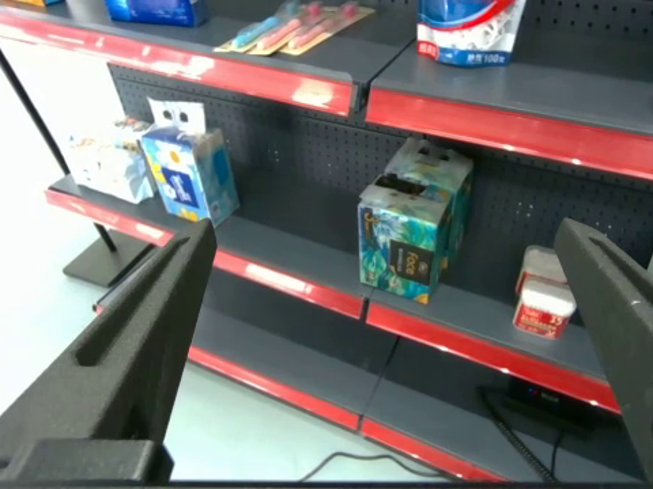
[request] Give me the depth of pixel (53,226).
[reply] The camera sees pixel (53,226) at a depth of 182.1 cm.
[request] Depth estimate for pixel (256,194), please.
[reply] The camera sees pixel (256,194) at a depth of 103.4 cm.
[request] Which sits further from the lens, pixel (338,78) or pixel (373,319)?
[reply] Between pixel (373,319) and pixel (338,78), the greater distance from the camera belongs to pixel (373,319).
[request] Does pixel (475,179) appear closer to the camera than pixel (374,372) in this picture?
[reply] yes
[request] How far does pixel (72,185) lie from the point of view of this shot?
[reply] The depth of pixel (72,185) is 109.6 cm.
